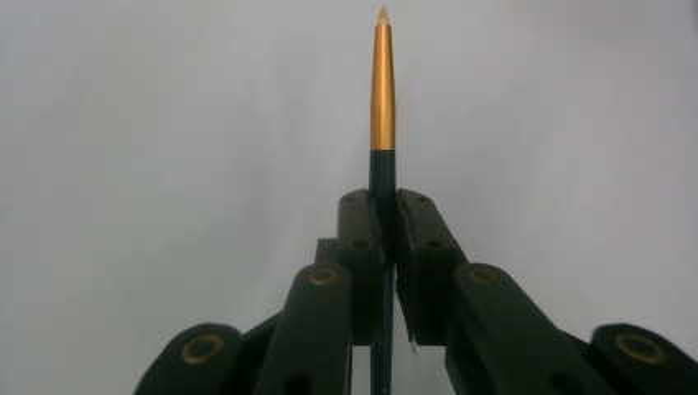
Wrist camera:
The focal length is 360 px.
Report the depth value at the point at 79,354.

~0.127 meters

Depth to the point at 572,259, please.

~0.164 meters

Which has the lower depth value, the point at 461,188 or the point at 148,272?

the point at 148,272

